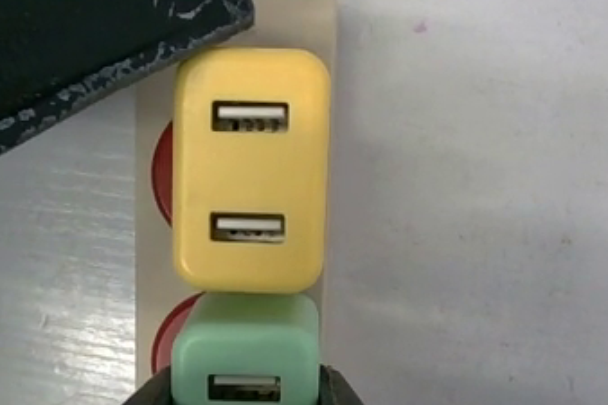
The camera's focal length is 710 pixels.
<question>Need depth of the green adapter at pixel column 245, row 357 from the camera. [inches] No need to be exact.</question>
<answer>around 5 inches</answer>
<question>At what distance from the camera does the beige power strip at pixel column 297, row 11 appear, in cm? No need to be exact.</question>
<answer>around 15 centimetres</answer>
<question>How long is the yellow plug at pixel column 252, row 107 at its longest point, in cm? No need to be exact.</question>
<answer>around 4 centimetres</answer>
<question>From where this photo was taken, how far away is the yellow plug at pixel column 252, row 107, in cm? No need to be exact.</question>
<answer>around 10 centimetres</answer>
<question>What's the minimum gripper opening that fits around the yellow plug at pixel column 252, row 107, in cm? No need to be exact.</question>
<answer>around 2 centimetres</answer>
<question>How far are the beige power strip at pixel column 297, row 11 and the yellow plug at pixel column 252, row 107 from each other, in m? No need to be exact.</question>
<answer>around 0.05 metres</answer>
